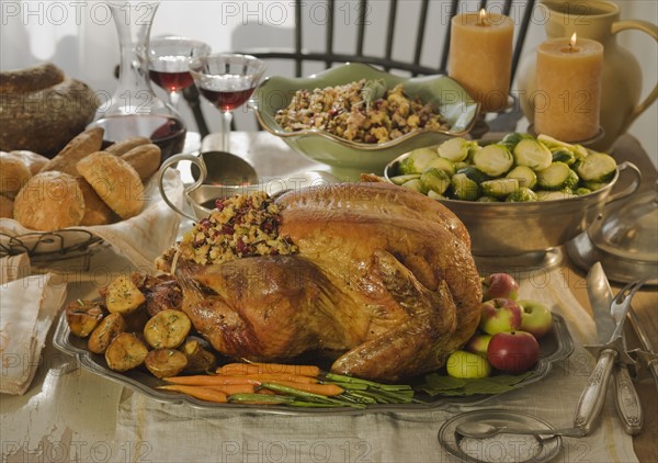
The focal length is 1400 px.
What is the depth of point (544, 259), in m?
1.760
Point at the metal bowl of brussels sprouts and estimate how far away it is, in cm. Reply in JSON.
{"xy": [515, 190], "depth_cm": 167.8}
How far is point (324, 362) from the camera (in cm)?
148.0
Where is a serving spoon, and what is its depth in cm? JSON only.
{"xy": [507, 430], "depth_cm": 135.7}
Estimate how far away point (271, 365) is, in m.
1.449
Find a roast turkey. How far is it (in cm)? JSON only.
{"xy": [345, 284], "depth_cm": 142.8}
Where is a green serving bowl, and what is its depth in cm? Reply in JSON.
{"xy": [364, 153], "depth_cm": 185.1}
